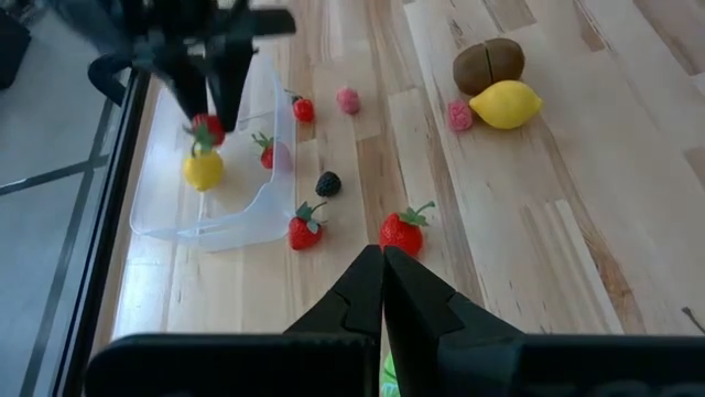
If a person looks straight into the lens, is the kiwi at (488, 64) on their left side relative to the dark berry at (328, 185)? -> yes
If the frame stays fixed, which way must the picture move to put the kiwi in the centre, left or right? -> left
Turn the photo upside down with a half-turn. Is the small pink berry at (458, 110) then to the left or right of the dark berry at (328, 185)? -> left
If pixel rows were numbered from the bottom of the photo upward, which of the dark berry at (328, 185) or the kiwi would sit on a higher-numbered row? -> the kiwi
